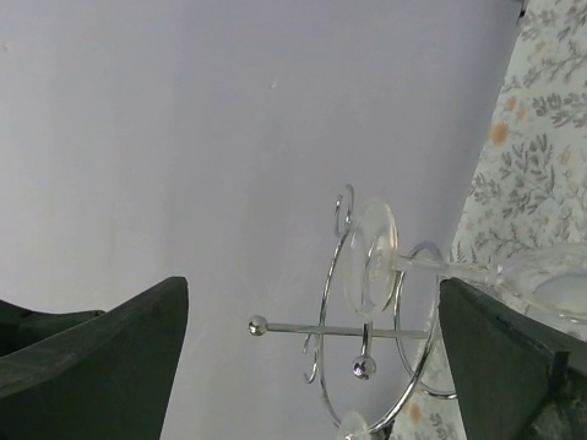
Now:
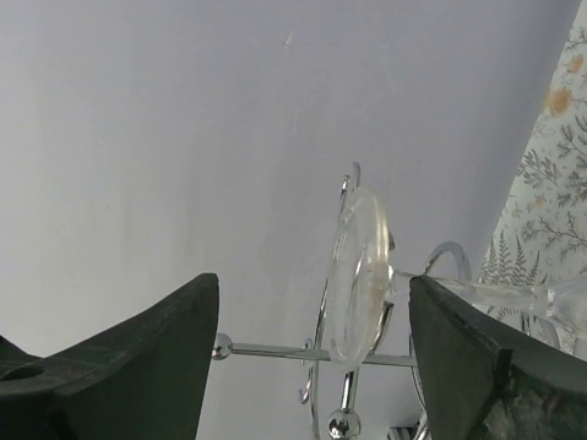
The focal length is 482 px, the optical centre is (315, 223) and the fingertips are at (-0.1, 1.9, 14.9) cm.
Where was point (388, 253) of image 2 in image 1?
[397, 243]
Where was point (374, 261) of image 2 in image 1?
[386, 248]
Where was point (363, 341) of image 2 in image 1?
[381, 302]
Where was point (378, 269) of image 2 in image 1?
[390, 254]
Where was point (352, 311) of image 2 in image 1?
[367, 283]
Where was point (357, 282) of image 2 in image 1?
[369, 263]
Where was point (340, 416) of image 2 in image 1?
[361, 359]
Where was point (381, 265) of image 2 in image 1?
[393, 251]
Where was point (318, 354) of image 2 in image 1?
[323, 329]
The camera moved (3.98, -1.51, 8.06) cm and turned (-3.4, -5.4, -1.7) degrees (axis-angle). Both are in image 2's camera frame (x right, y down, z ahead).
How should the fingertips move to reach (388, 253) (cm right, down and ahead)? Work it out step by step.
In image 1: (397, 243)
Lens distortion: small
Without the rotation = (397, 243) rotated by (3.4, 5.4, 1.7) degrees = (444, 218)
Disparity in x = 444 − 388 = 56 px
Pixels from centre = 444 − 315 = 129 px
Depth = (focal length × move right − pixels from centre × move ahead) ÷ disparity = (482 × 3.98 − 129 × 8.06) ÷ 56 = (1918.36 − 1039.74) ÷ 56 = 878.62 ÷ 56 = 15.7 cm
Right of the camera = (x − centre x) × depth ÷ focal length = (388 − 315) × 15.7 ÷ 482 = 2.4 cm
Down from the camera = (y − centre y) × depth ÷ focal length = (253 − 223) × 15.7 ÷ 482 = 1.0 cm
Offset = (right, down, depth) − fingertips = (2.4, 1.0, 15.7) − (-0.1, 1.9, 14.9) = (2.5, -0.9, 0.8) cm
Between the fingers? maybe
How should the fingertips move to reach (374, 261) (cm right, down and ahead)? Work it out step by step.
In image 1: (386, 248)
Lens distortion: small
Without the rotation = (386, 248) rotated by (3.4, 5.4, 1.7) degrees = (433, 222)
Disparity in x = 433 − 374 = 59 px
Pixels from centre = 433 − 315 = 118 px
Depth = (focal length × move right − pixels from centre × move ahead) ÷ disparity = (482 × 3.98 − 118 × 8.06) ÷ 59 = (1918.36 − 951.08) ÷ 59 = 967.28 ÷ 59 = 16.4 cm
Right of the camera = (x − centre x) × depth ÷ focal length = (374 − 315) × 16.4 ÷ 482 = 2.0 cm
Down from the camera = (y − centre y) × depth ÷ focal length = (261 − 223) × 16.4 ÷ 482 = 1.3 cm
Offset = (right, down, depth) − fingertips = (2.0, 1.3, 16.4) − (-0.1, 1.9, 14.9) = (2.1, -0.6, 1.5) cm
Between the fingers? maybe
